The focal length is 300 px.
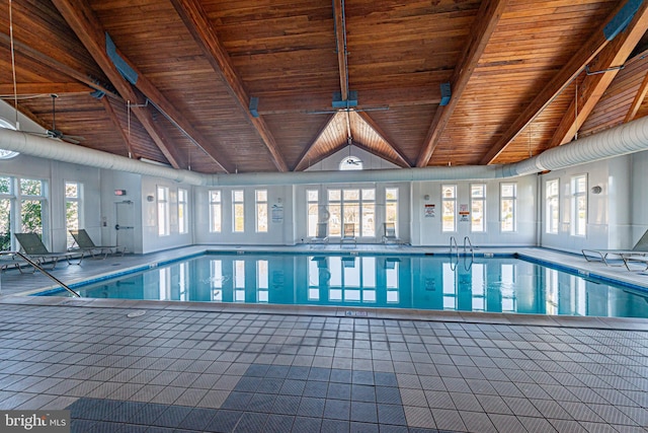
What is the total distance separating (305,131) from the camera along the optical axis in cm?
798

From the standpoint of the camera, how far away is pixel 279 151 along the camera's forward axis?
29.5ft

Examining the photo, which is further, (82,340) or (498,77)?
(498,77)

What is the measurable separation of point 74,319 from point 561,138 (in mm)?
9702

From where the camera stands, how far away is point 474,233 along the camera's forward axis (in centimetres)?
1017

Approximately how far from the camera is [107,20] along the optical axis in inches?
187

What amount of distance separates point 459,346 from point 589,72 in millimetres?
5791

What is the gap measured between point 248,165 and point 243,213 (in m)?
2.04

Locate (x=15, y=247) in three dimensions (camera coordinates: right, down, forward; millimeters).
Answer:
(-6840, 696, 6758)

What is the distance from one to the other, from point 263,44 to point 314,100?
4.92 feet

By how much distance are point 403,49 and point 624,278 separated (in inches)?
215

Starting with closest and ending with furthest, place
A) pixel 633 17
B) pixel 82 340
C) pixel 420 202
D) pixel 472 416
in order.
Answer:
pixel 472 416 < pixel 82 340 < pixel 633 17 < pixel 420 202

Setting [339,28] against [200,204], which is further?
[200,204]

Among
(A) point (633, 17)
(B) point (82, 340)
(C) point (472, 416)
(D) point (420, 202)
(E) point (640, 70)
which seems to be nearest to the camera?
(C) point (472, 416)

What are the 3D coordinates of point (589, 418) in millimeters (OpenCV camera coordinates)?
(1484, 1125, 1701)

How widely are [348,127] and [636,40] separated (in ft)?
19.8

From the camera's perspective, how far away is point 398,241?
10820 millimetres

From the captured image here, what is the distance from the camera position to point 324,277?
21.6ft

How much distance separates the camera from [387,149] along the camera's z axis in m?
9.91

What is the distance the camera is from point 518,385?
2.01 metres

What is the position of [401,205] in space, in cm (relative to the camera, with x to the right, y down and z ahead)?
(279, -40, 1097)

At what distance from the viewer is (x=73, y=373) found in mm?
2186

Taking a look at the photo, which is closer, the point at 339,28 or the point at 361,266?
the point at 339,28
